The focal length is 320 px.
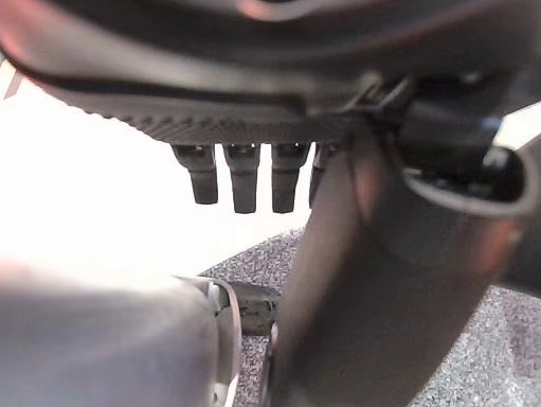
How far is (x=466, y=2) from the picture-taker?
0.162 feet

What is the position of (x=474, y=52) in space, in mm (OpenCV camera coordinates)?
(33, -25, 54)

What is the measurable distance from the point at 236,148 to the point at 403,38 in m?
0.07

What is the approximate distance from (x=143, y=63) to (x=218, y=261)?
18.28 inches

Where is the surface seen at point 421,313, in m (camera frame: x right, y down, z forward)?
(0.035, 0.026, 0.074)

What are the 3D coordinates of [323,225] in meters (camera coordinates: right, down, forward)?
(0.014, 0.006, 0.084)

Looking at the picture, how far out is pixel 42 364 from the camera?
6.7cm

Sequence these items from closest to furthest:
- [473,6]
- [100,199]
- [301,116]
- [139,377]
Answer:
1. [473,6]
2. [301,116]
3. [139,377]
4. [100,199]

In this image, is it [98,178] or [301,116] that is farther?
[98,178]

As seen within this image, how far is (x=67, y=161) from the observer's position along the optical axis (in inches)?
21.45

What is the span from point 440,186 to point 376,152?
0.01 meters

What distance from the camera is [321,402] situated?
0.10m

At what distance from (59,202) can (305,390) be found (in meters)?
0.56

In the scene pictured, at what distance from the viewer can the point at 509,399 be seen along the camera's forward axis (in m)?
0.46

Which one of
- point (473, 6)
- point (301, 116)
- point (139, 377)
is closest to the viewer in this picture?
point (473, 6)

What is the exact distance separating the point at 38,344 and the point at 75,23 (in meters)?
0.07

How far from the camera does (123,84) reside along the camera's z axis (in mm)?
62

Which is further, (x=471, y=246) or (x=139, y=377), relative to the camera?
(x=139, y=377)

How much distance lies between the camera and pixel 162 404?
0.10 m

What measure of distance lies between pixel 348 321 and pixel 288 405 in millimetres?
45

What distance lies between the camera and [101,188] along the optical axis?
533mm

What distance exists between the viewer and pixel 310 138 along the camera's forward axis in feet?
0.26

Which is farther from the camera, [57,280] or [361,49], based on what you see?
[57,280]
